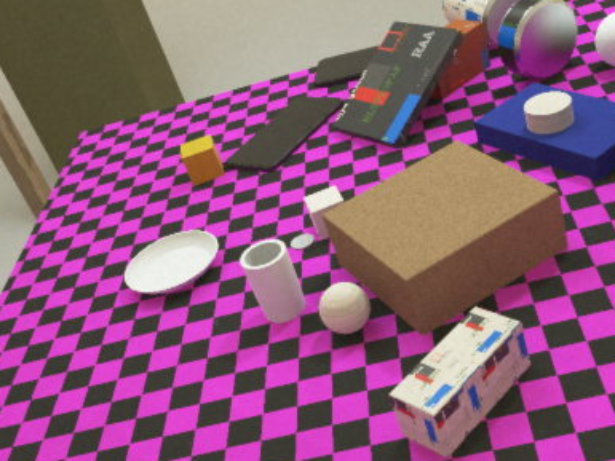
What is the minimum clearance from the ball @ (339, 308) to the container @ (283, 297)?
around 3.3 cm

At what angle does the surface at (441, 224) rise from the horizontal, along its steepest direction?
around 0 degrees

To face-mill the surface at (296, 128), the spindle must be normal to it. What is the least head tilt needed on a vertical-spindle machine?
around 1 degree

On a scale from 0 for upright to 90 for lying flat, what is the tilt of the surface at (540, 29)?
around 0 degrees

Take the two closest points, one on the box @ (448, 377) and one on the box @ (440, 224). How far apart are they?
around 4.5 cm

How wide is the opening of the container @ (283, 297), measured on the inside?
around 3.1 cm

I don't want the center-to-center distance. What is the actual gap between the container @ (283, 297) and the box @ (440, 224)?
around 4.3 cm

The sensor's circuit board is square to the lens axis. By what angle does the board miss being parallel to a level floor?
around 59 degrees

